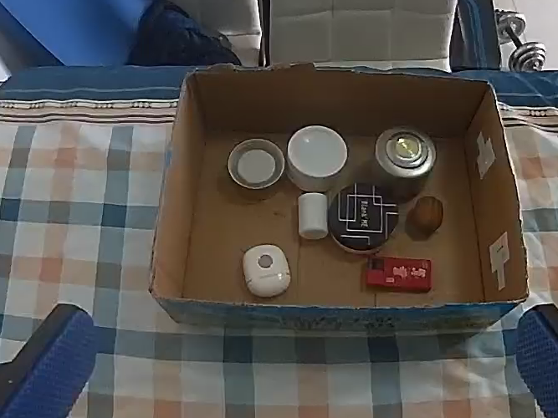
Sliding the white oval case near (264, 272) over to the open cardboard box near (501, 192) would move it in the image in this vertical direction: up.
Since the metal tin near (405, 155) won't move, the grey tin near (256, 163) must go to the right in the image to meet it.
The side of the image the white oval case near (264, 272) must move toward to reach the red box near (401, 273) is the right.
Horizontal move in the image needed to bring the open cardboard box near (501, 192) to the white oval case near (264, 272): left.
Vertical direction in the photo, the red box near (401, 273) to the grey tin near (256, 163): up.
direction to move the white cylinder to reach the wooden ball, left or right: right
